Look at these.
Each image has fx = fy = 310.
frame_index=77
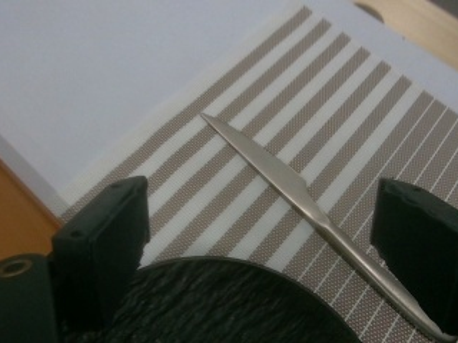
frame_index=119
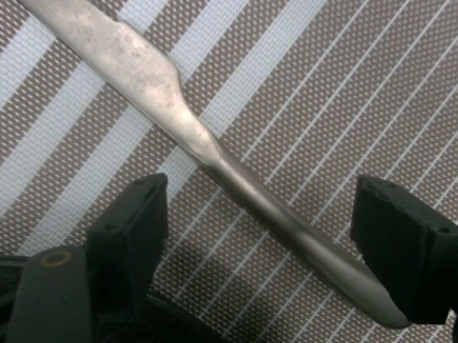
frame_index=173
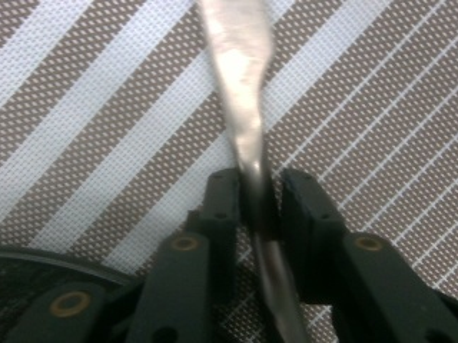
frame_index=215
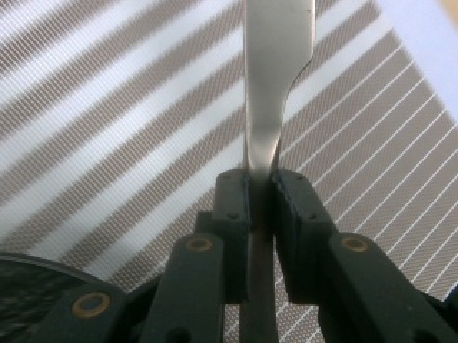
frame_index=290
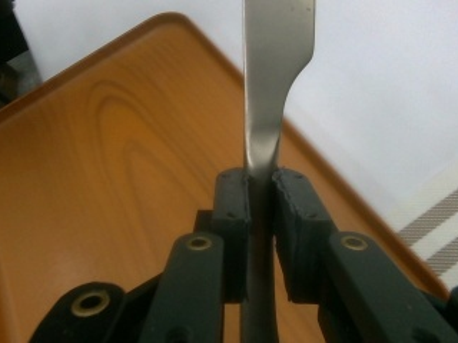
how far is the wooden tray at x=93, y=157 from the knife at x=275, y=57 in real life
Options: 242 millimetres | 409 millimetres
242 millimetres
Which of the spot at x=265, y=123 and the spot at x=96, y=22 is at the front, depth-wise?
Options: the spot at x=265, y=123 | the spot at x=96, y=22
the spot at x=265, y=123
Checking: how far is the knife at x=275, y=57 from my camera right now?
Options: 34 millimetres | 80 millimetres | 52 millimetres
80 millimetres
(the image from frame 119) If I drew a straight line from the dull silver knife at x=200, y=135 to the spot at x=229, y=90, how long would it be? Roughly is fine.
20 millimetres
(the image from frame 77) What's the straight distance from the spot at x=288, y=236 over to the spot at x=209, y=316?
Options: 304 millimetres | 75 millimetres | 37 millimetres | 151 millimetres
75 millimetres
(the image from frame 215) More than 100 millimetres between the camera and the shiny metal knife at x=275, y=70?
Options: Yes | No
No
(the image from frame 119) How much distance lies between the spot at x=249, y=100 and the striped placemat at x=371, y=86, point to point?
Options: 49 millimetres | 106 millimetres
49 millimetres
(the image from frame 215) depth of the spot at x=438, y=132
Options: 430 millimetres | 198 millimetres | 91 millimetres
198 millimetres
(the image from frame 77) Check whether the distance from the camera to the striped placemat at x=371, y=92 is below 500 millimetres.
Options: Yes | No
Yes
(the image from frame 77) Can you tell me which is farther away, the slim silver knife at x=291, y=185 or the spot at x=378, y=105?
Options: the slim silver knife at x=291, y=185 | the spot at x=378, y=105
the spot at x=378, y=105
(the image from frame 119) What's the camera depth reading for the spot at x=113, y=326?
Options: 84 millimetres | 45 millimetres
84 millimetres
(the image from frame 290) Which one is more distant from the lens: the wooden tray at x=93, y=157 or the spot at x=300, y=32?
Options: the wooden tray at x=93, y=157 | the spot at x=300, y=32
the wooden tray at x=93, y=157
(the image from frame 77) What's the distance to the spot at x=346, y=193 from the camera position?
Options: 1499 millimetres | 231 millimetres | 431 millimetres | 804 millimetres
231 millimetres
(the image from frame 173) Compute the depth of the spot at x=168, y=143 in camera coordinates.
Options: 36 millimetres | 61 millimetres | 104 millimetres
104 millimetres
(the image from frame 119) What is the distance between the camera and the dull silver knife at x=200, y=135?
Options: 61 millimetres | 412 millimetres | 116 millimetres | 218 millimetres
116 millimetres
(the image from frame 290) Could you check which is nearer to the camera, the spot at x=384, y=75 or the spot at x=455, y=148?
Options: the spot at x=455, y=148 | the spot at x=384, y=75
the spot at x=455, y=148
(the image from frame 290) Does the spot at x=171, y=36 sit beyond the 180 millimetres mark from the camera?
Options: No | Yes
Yes
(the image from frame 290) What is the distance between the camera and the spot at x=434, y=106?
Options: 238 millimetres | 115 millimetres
238 millimetres
